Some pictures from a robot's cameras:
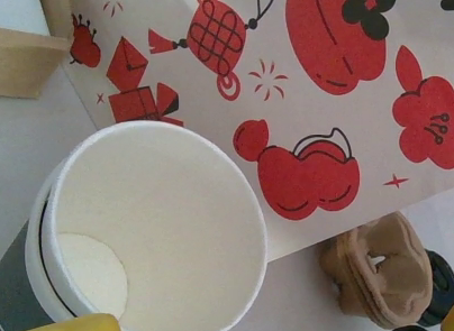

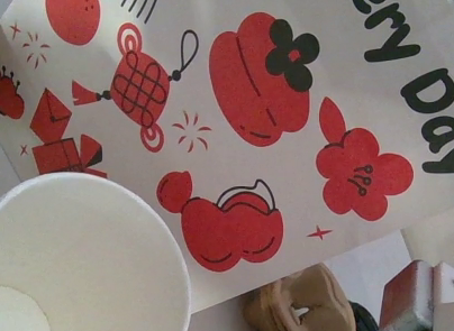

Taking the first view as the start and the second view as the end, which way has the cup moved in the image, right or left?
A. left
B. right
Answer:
A. left
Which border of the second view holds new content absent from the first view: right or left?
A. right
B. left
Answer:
A. right
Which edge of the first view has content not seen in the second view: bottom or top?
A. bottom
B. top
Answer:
A. bottom
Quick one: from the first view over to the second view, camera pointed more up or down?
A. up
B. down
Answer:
A. up
